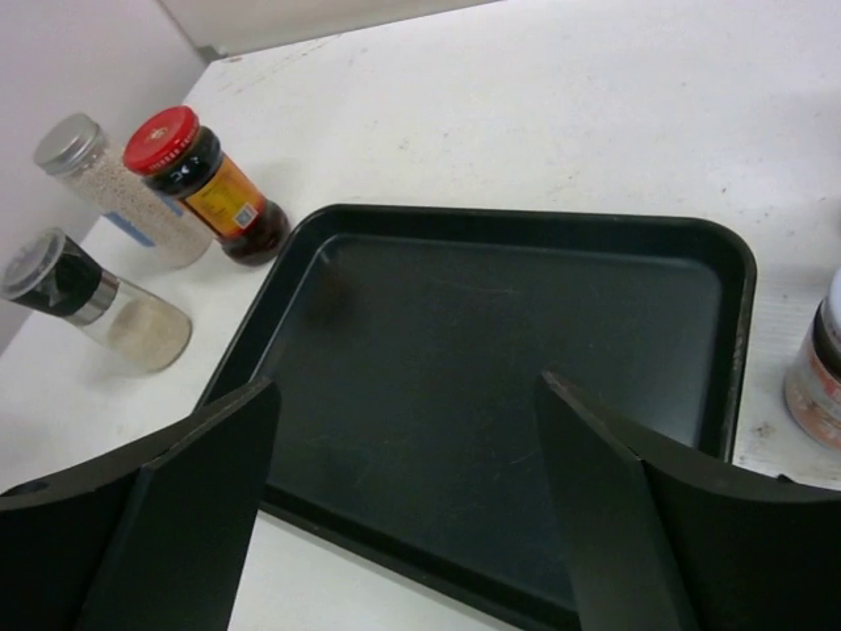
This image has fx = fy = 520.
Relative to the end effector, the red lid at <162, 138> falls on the left.
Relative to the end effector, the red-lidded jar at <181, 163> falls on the left.
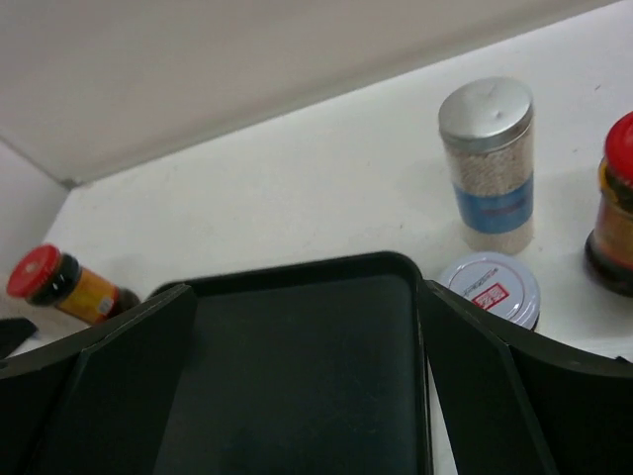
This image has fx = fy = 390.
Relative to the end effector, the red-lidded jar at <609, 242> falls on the right.
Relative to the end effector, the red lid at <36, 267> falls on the left.
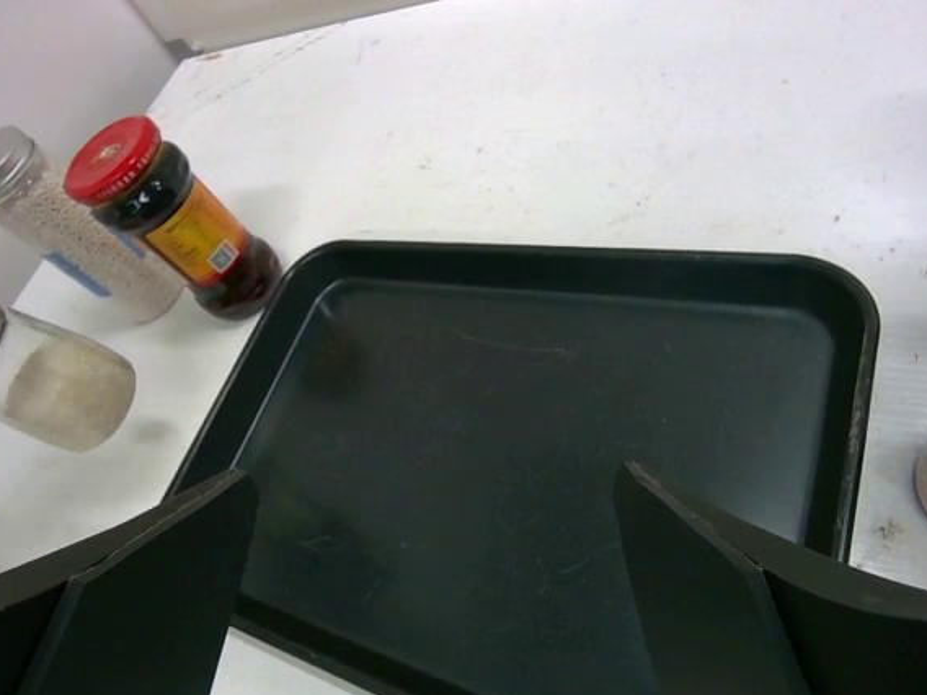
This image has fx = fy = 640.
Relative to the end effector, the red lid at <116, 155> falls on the left.
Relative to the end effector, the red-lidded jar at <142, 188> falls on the left.
